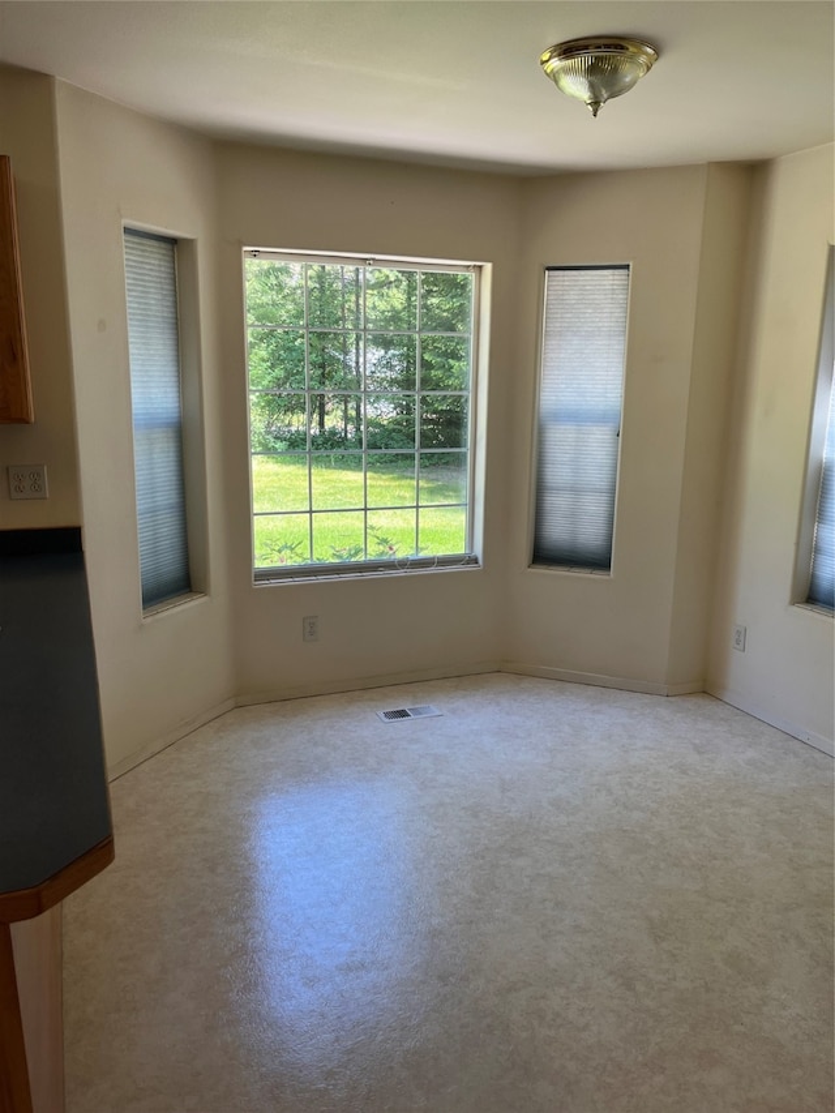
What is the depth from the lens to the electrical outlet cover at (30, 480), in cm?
243.6
